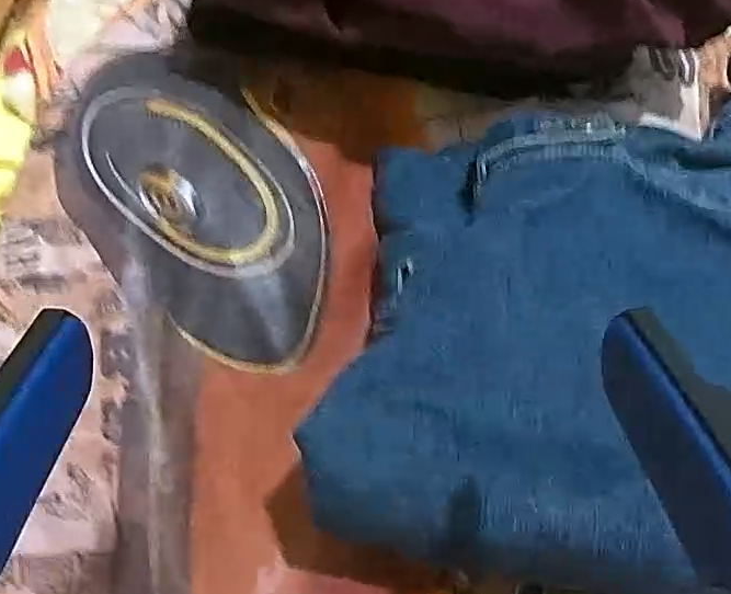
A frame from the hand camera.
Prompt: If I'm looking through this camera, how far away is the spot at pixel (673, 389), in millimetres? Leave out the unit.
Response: 90

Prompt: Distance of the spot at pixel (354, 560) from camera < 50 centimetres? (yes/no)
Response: Yes

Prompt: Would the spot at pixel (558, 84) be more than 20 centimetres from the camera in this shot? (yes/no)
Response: Yes

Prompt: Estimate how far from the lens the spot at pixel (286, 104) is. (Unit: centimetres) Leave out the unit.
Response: 30.6

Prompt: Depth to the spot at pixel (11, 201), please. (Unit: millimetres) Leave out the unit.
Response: 254

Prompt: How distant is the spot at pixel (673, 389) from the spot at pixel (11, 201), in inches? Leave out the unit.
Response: 10.1

